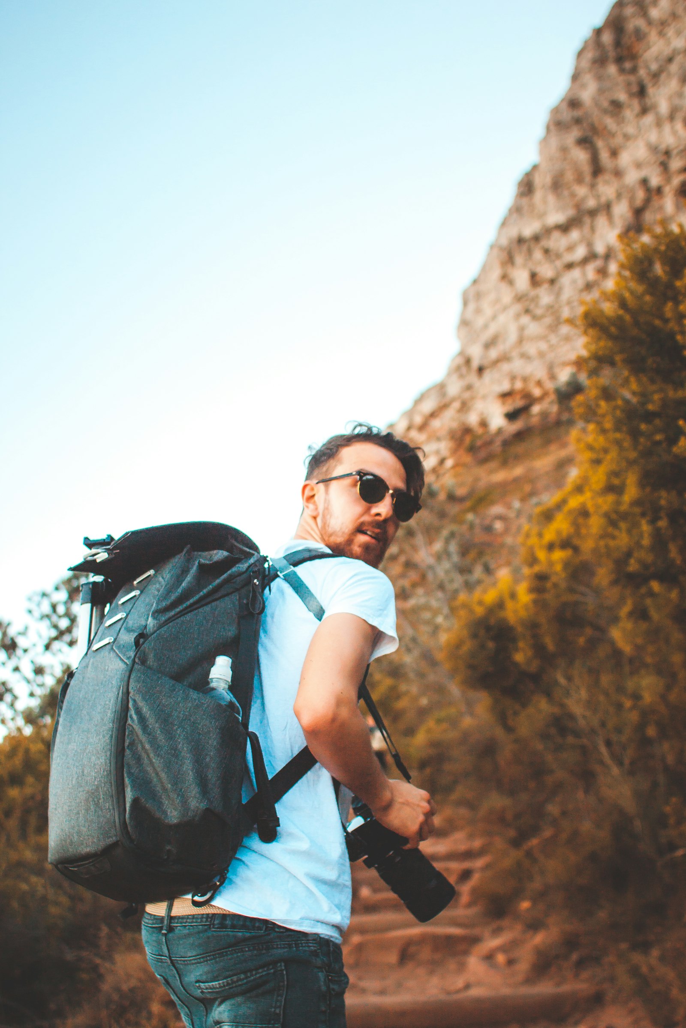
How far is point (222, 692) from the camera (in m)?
1.054
